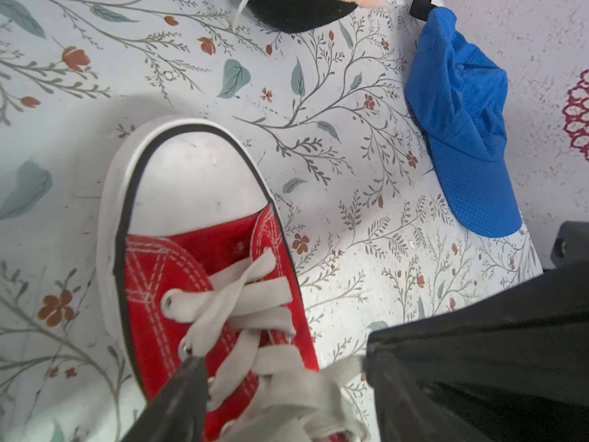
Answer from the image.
Query: How much do the fingers need to go left or right to get in line with the blue cap seen at [464, 122]? Answer in a sentence.
Result: It's 18.3 cm right.
Query: Tell me whether the jaws would still fall short of the blue cap seen at [464, 122] once pushed 14 cm along their axis. Write 1 for yes and 0 for no.
Result: 1
